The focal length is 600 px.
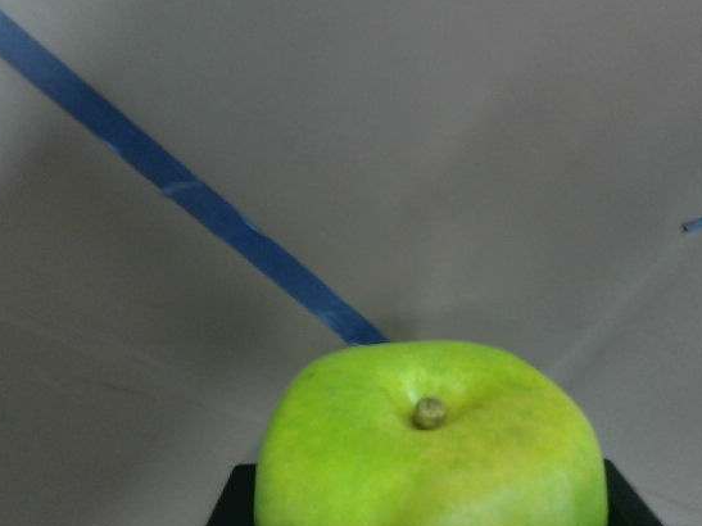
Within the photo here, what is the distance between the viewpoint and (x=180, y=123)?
0.571 ft

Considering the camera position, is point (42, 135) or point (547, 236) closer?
point (42, 135)

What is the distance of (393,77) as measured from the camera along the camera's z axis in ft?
0.58

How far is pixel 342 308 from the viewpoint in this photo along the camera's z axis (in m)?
0.19

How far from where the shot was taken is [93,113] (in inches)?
6.73

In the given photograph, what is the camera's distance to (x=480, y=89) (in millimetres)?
181

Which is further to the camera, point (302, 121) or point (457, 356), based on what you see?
point (302, 121)

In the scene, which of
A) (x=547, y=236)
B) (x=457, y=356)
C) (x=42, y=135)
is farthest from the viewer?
(x=547, y=236)

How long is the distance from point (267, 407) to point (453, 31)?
0.428 ft

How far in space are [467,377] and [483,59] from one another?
98mm

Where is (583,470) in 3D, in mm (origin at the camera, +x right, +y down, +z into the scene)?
(49, 44, 124)

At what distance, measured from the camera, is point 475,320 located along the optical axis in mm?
196

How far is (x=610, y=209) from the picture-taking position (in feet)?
0.63

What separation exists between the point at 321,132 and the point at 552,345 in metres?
0.10

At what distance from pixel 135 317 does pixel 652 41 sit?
182mm

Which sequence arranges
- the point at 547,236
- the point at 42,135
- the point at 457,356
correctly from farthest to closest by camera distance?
the point at 547,236 → the point at 42,135 → the point at 457,356

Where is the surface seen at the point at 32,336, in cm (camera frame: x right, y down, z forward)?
(-9.5, 2.2, 18.2)

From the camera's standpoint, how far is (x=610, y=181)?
19.1cm

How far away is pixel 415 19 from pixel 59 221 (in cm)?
11.9

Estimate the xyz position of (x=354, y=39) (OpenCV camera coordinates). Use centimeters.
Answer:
(0.1, -6.5, 17.4)

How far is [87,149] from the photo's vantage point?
0.17 m

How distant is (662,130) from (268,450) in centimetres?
15.7

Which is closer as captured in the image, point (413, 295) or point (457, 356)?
point (457, 356)
